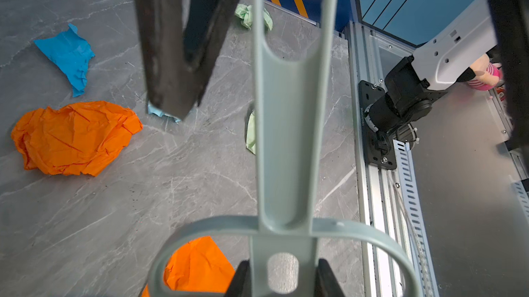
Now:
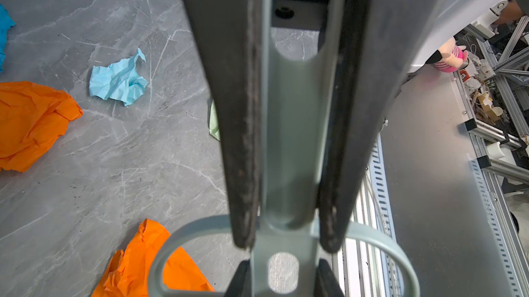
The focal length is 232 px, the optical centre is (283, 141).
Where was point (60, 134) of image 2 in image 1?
[124, 145]
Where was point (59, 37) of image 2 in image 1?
[126, 65]
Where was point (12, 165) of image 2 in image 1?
[88, 169]
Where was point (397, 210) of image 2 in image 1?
[431, 230]
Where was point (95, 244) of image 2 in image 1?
[148, 243]
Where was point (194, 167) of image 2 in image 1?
[233, 178]
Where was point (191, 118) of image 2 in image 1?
[230, 133]
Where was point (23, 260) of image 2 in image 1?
[92, 252]
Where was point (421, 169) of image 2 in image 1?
[457, 189]
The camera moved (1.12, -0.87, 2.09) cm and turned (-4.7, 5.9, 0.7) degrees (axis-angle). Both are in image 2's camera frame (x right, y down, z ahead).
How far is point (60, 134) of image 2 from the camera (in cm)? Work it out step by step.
Same point in image 1: (124, 145)
Lens distortion: small
Without the rotation = (124, 145) rotated by (4.7, -5.9, -0.7) degrees = (86, 128)
Shift in x = 86 - 60 = 26 px
Pixels from centre = 86 - 283 = -197 px
Depth = (focal length · move right - pixels from centre · move ahead) / shift = (232 · 1.12 - (-197) · 2.09) / 26 = (259.84 - (-411.73)) / 26 = 671.57 / 26 = 25.8 cm
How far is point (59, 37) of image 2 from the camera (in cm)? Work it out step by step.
Same point in image 1: (126, 65)
Lens distortion: small, but non-square pixels can throw off triangulation
Depth by eye ≈ 29.9 cm
